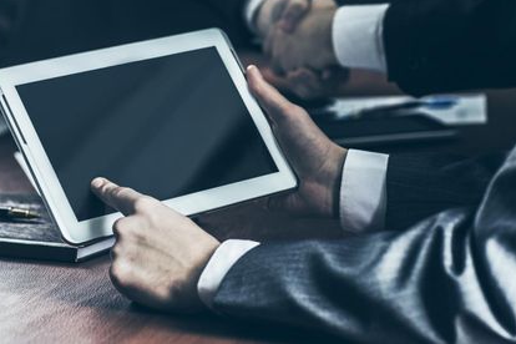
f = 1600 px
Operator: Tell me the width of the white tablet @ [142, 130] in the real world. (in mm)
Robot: around 242 mm
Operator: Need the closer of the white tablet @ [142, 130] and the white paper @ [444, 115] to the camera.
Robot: the white tablet
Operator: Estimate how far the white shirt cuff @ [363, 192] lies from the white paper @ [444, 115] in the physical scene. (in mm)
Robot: around 404 mm
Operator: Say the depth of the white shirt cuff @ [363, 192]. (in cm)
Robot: around 153.0 cm
